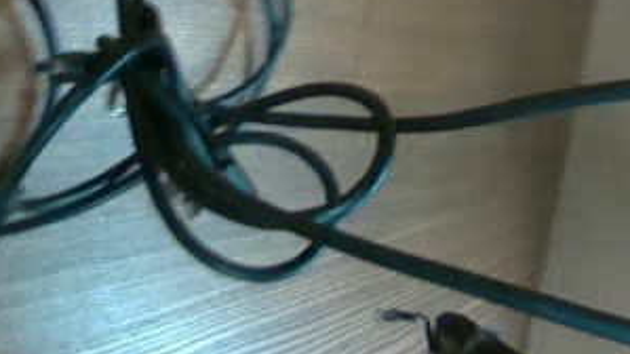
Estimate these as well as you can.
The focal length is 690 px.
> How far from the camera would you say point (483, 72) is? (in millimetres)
638
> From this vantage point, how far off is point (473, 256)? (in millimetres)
724
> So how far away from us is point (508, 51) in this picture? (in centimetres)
66.8
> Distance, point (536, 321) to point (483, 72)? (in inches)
16.5
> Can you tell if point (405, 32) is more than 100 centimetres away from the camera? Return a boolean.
False
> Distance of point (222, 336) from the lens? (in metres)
0.434
